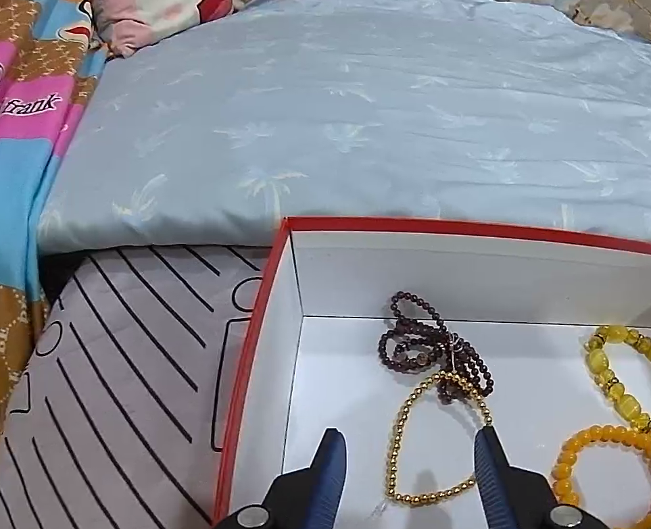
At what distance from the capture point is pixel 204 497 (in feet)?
0.500

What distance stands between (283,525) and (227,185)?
213 mm

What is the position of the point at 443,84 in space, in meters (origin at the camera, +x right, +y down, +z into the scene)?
(0.109, -0.186, 0.383)

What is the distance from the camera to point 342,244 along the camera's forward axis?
188 mm

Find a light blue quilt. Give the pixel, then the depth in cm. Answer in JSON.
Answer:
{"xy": [442, 114], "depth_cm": 32.6}

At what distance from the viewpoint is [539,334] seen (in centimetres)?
20.2

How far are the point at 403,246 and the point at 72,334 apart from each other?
0.667 feet

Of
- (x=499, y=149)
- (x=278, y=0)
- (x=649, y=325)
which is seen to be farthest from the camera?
(x=278, y=0)

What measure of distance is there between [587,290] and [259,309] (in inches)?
6.45

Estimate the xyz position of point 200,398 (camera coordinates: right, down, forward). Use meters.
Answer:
(-0.062, 0.062, 0.188)

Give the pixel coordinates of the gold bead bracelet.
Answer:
[393, 459]

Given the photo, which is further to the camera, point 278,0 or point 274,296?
point 278,0

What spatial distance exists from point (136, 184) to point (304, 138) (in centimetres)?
12.1

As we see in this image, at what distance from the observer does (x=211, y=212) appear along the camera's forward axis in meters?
0.240

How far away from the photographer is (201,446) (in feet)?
0.557

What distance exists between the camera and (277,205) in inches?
9.33

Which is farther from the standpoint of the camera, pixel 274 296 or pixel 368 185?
pixel 368 185

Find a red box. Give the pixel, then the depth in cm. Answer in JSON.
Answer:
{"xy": [246, 378], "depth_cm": 12.9}

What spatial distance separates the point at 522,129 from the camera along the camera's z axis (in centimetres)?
31.2

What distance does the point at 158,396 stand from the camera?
0.622 feet

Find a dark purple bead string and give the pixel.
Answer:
(428, 350)
